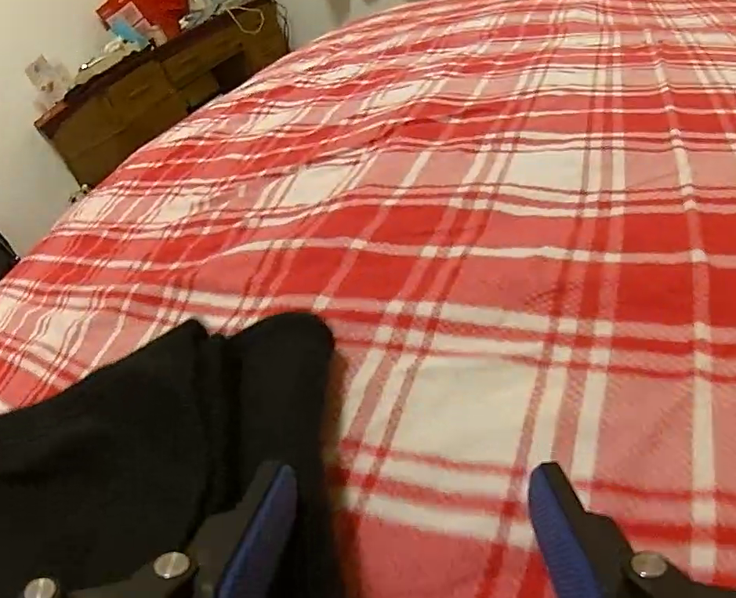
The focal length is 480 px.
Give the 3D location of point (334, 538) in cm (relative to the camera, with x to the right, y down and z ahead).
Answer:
(-1.1, 6.8, 12.5)

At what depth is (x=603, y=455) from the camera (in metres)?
0.118

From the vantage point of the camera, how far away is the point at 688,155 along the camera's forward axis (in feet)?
0.684

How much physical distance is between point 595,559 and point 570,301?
0.110 m

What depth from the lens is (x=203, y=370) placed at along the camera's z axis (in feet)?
0.614

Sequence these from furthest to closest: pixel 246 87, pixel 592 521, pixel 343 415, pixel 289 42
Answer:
pixel 289 42 > pixel 246 87 > pixel 343 415 > pixel 592 521

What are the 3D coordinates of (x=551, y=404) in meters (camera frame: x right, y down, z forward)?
(0.056, 0.032, 0.138)

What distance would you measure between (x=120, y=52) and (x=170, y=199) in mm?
1757

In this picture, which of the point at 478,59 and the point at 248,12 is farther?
the point at 248,12

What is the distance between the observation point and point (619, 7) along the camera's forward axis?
1.801 feet

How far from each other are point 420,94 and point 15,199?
78.26 inches

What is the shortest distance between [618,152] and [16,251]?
216.3 centimetres

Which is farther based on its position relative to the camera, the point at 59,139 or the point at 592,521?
the point at 59,139

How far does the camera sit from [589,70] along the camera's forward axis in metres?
0.344

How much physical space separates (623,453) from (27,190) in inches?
88.69

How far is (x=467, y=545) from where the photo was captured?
0.115m

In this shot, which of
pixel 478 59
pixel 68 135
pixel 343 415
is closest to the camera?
pixel 343 415

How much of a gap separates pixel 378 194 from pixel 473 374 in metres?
0.147

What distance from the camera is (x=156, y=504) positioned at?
0.146 metres

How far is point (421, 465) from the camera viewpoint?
139 mm

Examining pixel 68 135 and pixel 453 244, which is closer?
pixel 453 244

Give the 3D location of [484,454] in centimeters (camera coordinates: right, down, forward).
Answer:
(3.4, 4.6, 13.4)

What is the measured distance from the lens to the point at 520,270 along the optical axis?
18.6cm
